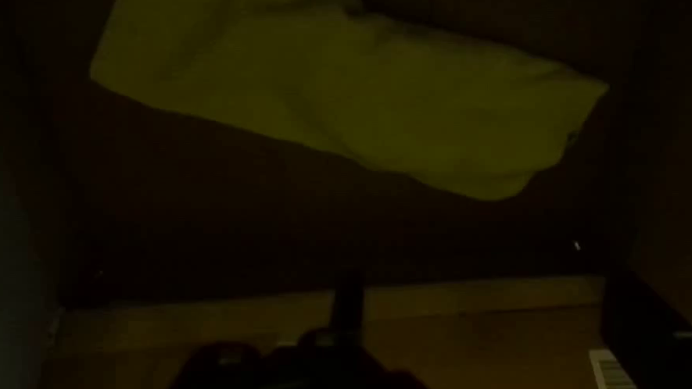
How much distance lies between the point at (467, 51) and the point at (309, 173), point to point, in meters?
0.13 meters.

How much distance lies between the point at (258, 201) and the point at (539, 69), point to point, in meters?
0.21 meters.

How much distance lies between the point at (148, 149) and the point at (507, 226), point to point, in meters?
0.26 meters.

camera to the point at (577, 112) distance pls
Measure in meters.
0.37 meters.

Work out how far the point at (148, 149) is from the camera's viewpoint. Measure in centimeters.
38 centimeters.

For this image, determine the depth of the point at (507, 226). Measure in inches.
17 inches.

